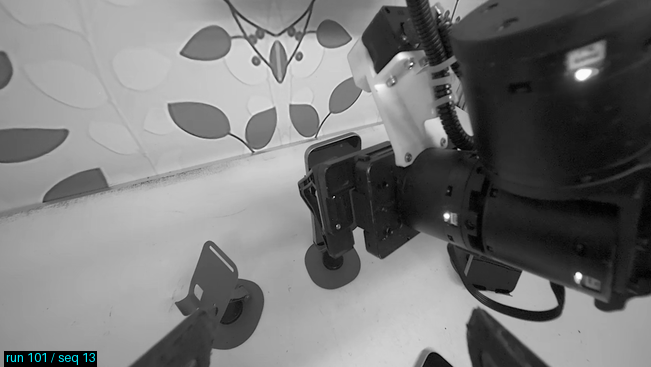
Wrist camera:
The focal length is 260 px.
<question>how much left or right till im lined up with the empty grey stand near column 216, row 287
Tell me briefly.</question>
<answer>Approximately 13.2 cm left.</answer>
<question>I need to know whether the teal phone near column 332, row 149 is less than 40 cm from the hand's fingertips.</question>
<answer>yes</answer>
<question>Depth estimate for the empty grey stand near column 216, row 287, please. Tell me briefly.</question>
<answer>Somewhere near 27.6 cm.</answer>
